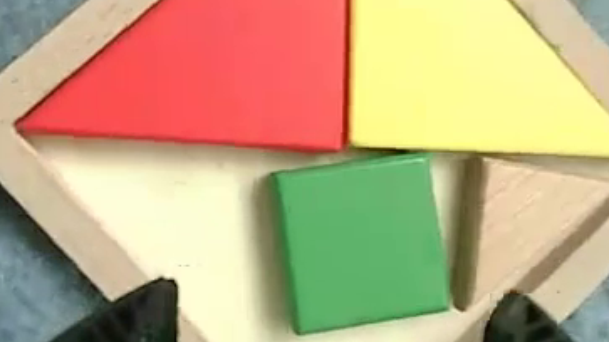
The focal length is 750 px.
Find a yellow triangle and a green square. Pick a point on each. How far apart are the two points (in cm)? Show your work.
Yellow triangle: at (442, 52), depth ~ 16.7 cm
Green square: at (359, 242), depth ~ 16.4 cm
Difference in the image plane ~ 4.6 cm
Depth difference = 16.7 - 16.4 = 0.3 cm
Straight-line distance = sqrt(difference in the image plane**2 + depth difference**2) = sqrt(4.6**2 + 0.3**2) = 4.6 cm
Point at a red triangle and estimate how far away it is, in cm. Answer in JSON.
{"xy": [234, 34], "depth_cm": 16.1}
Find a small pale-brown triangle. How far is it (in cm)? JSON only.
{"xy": [527, 220], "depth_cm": 17.1}
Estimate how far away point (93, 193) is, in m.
0.16
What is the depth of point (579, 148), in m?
0.17
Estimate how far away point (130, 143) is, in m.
0.16
